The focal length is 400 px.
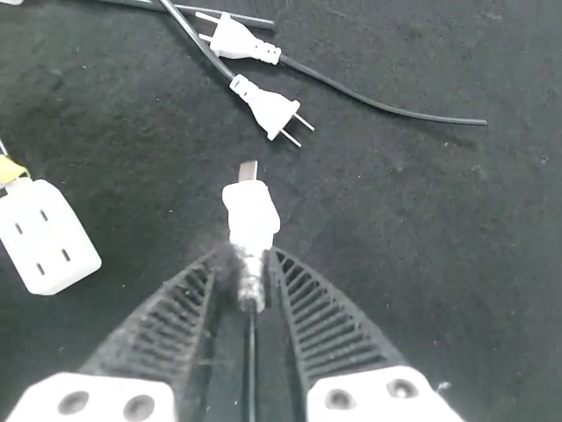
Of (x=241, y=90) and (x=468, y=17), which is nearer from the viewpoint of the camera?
(x=241, y=90)

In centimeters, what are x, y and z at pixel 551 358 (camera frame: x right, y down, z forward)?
(15.3, 8.5, 22.1)

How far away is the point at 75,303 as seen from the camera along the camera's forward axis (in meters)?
0.193

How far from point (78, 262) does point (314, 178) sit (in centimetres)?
12.6

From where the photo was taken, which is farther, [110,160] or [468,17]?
[468,17]

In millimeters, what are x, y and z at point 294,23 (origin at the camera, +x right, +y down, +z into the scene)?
(11, -109, 241)

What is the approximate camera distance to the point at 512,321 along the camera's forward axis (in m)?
0.222

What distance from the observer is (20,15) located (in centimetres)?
21.7

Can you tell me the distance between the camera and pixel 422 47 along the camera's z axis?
251 millimetres

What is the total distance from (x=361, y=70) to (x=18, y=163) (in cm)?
19.5

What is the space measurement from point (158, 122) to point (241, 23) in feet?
0.252

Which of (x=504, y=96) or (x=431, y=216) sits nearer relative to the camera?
(x=431, y=216)

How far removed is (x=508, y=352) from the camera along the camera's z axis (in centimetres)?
21.8

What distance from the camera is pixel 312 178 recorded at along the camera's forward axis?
0.223 meters

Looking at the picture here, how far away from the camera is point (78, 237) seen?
0.608 ft

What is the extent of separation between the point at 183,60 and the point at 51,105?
2.89 inches

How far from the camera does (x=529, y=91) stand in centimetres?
25.5
